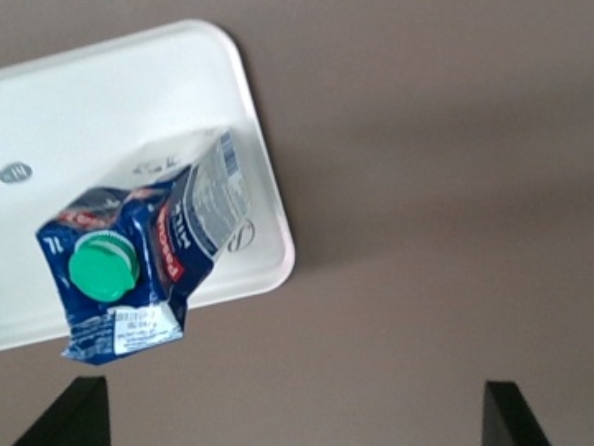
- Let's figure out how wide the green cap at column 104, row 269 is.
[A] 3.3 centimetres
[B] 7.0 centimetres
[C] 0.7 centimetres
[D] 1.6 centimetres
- [A]
